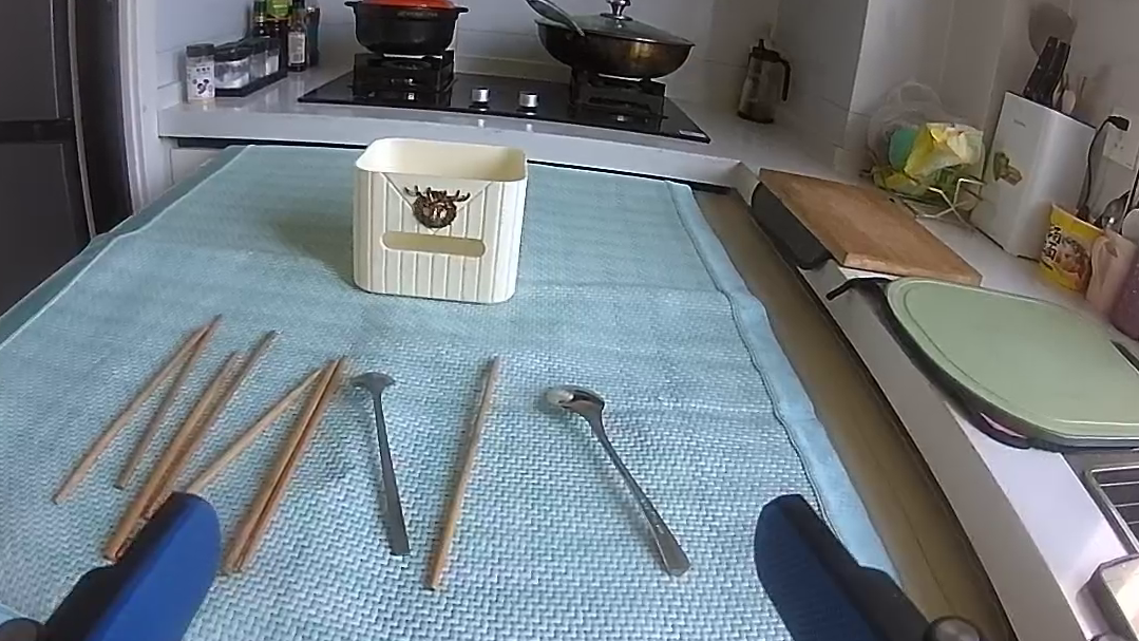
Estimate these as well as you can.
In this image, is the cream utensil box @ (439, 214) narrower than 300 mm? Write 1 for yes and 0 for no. 1
